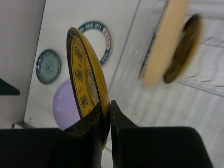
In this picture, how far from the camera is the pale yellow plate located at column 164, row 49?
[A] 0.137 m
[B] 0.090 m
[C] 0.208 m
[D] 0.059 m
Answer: C
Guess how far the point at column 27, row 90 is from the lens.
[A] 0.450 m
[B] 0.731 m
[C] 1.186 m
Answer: B
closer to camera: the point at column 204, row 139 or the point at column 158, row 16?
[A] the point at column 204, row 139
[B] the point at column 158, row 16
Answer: A
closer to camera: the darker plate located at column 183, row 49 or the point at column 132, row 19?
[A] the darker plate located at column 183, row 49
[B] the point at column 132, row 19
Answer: A
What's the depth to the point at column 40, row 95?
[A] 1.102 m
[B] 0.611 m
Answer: B
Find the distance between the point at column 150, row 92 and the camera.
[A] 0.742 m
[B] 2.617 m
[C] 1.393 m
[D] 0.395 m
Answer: D
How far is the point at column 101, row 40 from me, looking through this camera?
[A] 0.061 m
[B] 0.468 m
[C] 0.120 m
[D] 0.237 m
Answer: B
